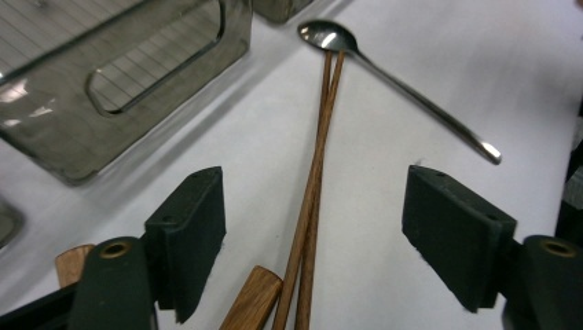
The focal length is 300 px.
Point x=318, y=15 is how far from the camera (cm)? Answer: Point x=318, y=15 sits about 25.3 centimeters away.
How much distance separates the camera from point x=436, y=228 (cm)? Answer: Depth: 8.3 centimeters.
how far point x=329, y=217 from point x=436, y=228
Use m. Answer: Estimated: 0.094 meters.
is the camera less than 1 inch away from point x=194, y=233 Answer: no
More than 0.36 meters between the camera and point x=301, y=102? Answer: no
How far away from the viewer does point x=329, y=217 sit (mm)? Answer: I'd estimate 174 millimeters.
